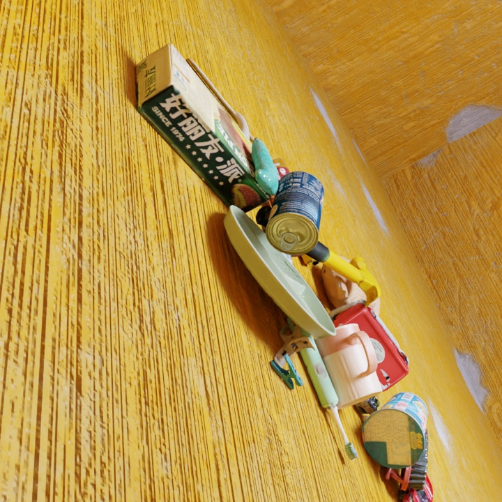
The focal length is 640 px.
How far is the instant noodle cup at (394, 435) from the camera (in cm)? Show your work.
Opposite edges: (399, 392), (398, 468)
True size parallel to the image plane ≈ 12.1 cm
Apparent size = √((399 - 398)² + (468 - 392)²) = 76 px
Depth = focal length · true size / apparent size = 640 · 12.1 / 76 = 101.9 cm
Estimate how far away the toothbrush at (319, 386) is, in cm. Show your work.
Opposite edges: (287, 324), (358, 454)
True size parallel to the image plane ≈ 21.0 cm
Apparent size = √((358 - 287)² + (454 - 324)²) = 148 px
Depth = focal length · true size / apparent size = 640 · 21.0 / 148 = 90.8 cm
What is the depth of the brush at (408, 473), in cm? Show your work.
Opposite edges: (385, 477), (427, 436)
True size parallel to the image plane ≈ 9.8 cm
Apparent size = √((427 - 385)² + (477 - 436)²) = 59 px
Depth = focal length · true size / apparent size = 640 · 9.8 / 59 = 106.3 cm
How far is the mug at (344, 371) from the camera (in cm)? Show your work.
Opposite edges: (338, 325), (363, 400)
True size parallel to the image plane ≈ 11.6 cm
Apparent size = √((363 - 338)² + (400 - 325)²) = 79 px
Depth = focal length · true size / apparent size = 640 · 11.6 / 79 = 94.0 cm
